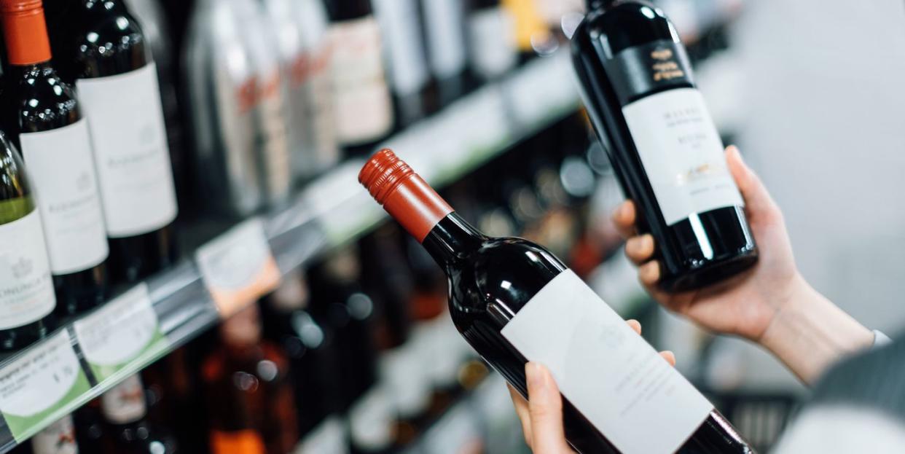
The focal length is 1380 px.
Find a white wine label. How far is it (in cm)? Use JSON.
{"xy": [130, 150], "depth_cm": 92.7}
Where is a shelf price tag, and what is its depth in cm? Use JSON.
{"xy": [122, 334], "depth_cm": 91.5}
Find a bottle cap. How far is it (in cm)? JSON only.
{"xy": [403, 194], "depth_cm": 84.9}
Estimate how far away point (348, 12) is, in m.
1.18
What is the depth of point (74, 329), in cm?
89.0
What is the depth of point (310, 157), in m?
1.16
